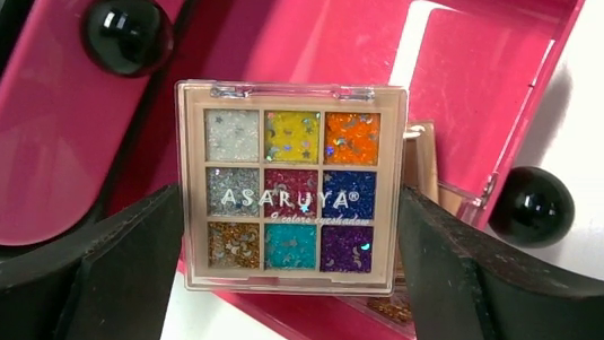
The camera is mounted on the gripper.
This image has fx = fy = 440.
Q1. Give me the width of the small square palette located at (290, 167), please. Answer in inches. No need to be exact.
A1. about 3 in

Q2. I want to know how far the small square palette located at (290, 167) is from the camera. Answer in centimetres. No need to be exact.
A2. about 14 cm

